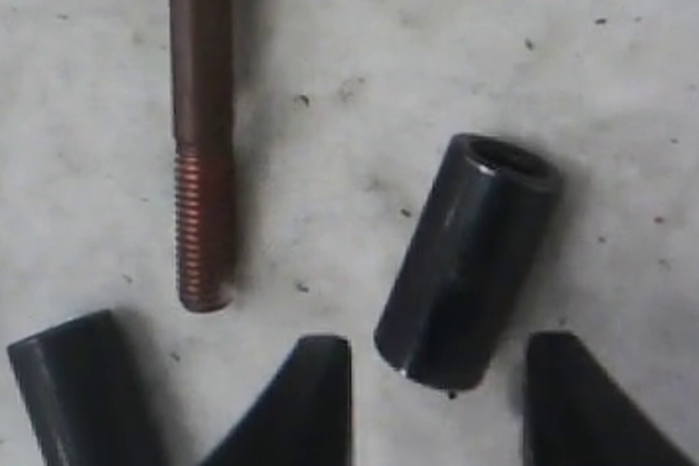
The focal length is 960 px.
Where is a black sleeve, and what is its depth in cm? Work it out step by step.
Pixel: (468, 263)
Endpoints: (421, 384), (515, 145)
Size in pixels = √((515 - 421)² + (384 - 145)²) = 257 px
True size ≈ 3.7 cm
Distance = focal length · true size / size in pixels = 960 · 3.7 / 257 = 13.8 cm
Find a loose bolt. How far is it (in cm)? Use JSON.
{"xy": [202, 79], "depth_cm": 15.0}
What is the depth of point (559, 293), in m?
0.144
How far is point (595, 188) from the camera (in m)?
0.140
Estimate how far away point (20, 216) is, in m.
0.178
